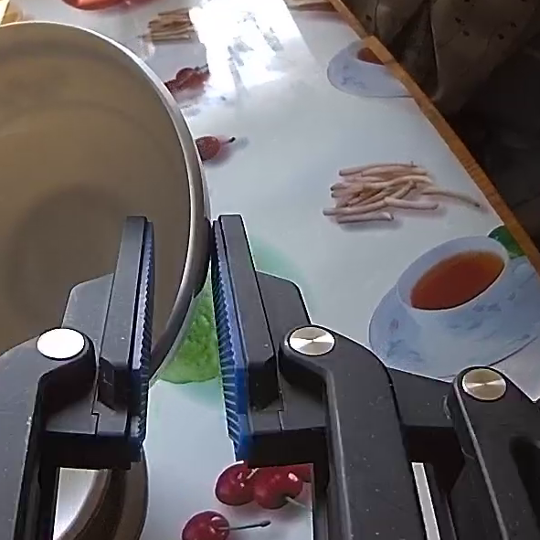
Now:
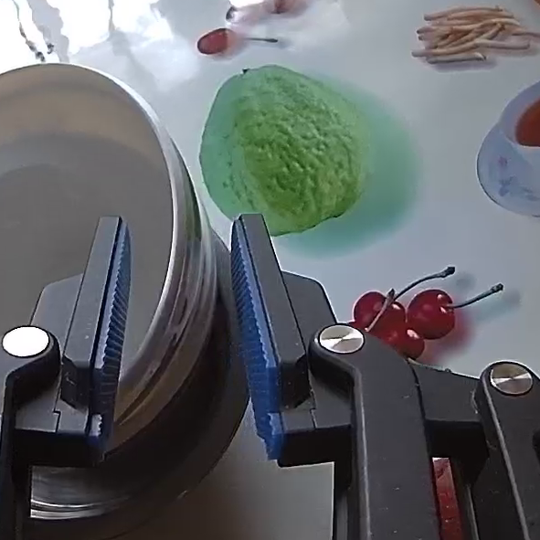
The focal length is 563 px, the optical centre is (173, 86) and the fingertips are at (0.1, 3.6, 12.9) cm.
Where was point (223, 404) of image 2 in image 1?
[125, 511]
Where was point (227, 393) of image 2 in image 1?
[127, 499]
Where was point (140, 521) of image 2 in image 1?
out of view
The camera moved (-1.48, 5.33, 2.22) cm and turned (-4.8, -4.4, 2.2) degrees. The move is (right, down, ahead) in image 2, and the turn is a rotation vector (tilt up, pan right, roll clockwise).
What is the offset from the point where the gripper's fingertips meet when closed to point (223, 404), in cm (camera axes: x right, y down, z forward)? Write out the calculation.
Match in image 1: (125, 511)
Lens distortion: too large to triangulate
Estimated depth ≈ 13.6 cm
Right of the camera ≈ 1.4 cm
Down from the camera ≈ 8.7 cm
From the fingertips = (right, down, depth) - fingertips = (1.4, 8.7, 13.6) - (0.1, 3.6, 12.9) = (1.3, 5.1, 0.7) cm
Between the fingers? no
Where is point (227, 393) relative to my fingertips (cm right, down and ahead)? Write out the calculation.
Match in image 1: (127, 499)
Lens distortion: too large to triangulate
Estimated depth ≈ 13.9 cm
Right of the camera ≈ 1.5 cm
Down from the camera ≈ 8.5 cm
From the fingertips = (right, down, depth) - fingertips = (1.5, 8.5, 13.9) - (0.1, 3.6, 12.9) = (1.4, 4.9, 1.0) cm
Between the fingers? no
